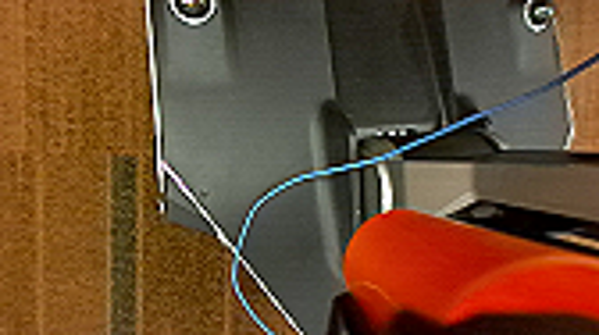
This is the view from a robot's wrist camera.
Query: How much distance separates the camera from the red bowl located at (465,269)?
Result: 3.6 inches
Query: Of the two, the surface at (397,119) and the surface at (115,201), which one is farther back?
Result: the surface at (115,201)
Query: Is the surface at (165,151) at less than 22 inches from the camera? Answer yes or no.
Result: yes
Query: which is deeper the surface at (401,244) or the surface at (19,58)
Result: the surface at (19,58)
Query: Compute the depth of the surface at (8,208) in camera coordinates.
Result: 23.7 inches
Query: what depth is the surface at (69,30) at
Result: 24.0 inches
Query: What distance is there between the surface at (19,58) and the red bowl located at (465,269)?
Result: 31.0 inches
